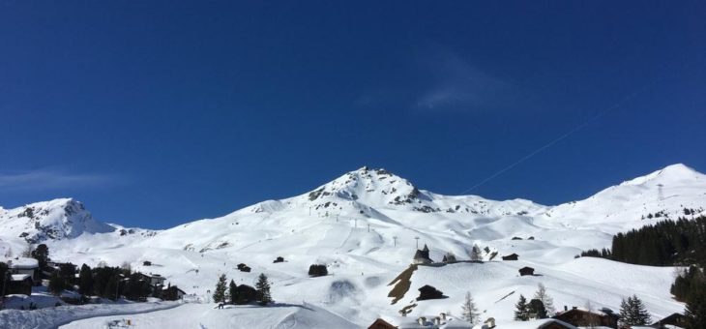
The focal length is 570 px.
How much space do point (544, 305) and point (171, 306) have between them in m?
51.8

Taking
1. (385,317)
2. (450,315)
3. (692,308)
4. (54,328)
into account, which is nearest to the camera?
(692,308)

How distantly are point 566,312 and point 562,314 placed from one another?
23.2 inches

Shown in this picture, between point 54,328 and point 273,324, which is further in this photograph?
point 273,324

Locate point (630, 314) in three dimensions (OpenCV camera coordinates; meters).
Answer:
(35.58, 19.31, 73.44)

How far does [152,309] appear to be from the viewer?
74.1m

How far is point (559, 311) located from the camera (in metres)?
78.9

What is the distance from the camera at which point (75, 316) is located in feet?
193

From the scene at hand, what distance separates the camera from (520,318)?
72.1m

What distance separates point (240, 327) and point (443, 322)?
2324 centimetres

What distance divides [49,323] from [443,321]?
1618 inches

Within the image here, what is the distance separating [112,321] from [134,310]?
12048 millimetres

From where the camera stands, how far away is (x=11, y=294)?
71.8m

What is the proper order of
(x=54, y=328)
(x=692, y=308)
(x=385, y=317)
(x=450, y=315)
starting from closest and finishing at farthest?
(x=692, y=308)
(x=54, y=328)
(x=385, y=317)
(x=450, y=315)

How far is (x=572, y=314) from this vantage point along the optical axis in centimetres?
6919

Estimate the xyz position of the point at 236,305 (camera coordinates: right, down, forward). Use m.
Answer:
(-16.14, 19.49, 79.19)

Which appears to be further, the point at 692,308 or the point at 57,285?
the point at 57,285

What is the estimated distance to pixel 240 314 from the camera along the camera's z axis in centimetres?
7138

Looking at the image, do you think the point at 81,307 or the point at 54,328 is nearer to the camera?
the point at 54,328

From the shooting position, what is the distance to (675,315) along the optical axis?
69.7 metres

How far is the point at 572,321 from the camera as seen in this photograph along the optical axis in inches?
2719

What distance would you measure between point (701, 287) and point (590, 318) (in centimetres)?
2754

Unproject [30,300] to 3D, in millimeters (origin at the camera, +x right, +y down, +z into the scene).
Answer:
(-40116, 16901, 71125)
